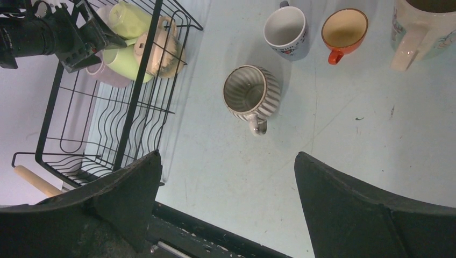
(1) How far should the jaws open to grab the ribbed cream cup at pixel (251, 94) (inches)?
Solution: 4 inches
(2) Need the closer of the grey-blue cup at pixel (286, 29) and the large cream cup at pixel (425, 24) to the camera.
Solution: The large cream cup
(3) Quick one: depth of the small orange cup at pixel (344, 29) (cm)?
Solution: 37 centimeters
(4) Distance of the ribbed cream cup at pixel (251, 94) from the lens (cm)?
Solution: 47 centimeters
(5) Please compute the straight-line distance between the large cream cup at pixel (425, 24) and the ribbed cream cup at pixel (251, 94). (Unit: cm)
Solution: 28 centimeters
